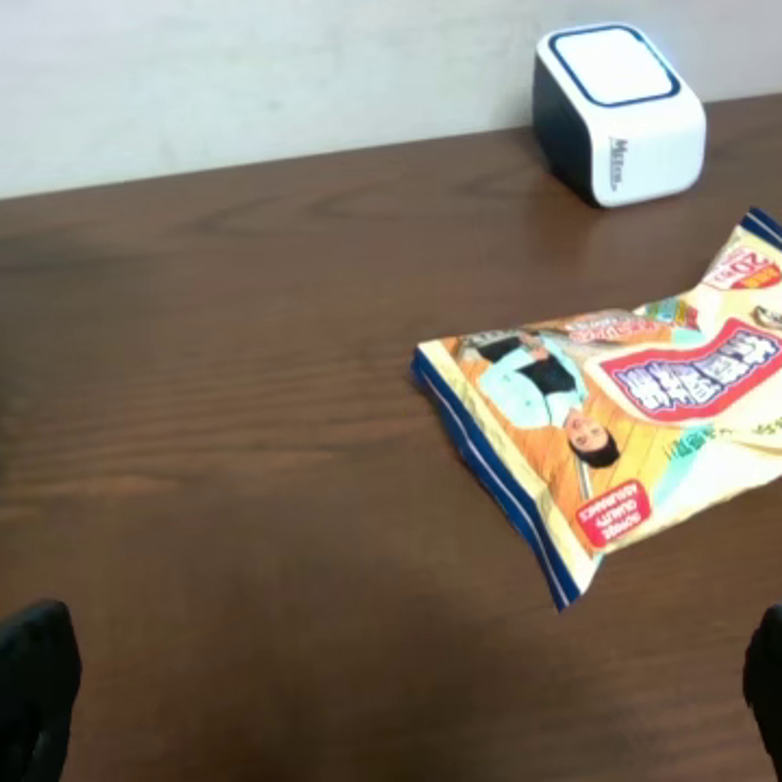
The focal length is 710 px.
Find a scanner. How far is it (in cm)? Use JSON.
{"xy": [617, 109], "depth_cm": 45.0}
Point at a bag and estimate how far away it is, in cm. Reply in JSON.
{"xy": [696, 392], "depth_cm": 30.1}
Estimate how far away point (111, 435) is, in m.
0.344
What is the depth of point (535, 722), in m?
0.230
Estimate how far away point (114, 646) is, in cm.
25.9
